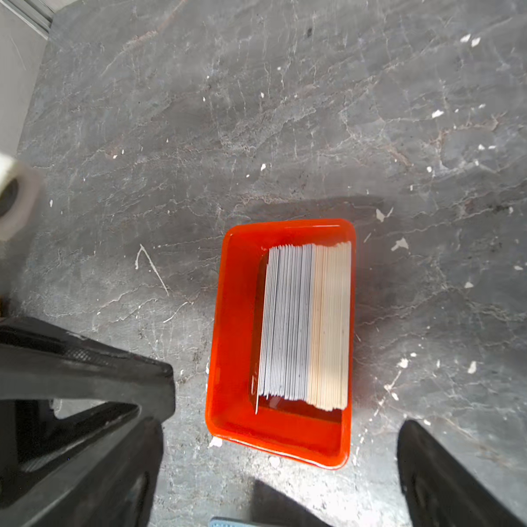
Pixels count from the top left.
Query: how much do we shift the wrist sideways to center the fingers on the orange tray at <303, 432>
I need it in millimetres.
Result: right 16 millimetres
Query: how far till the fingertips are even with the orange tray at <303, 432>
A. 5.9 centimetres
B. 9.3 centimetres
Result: A
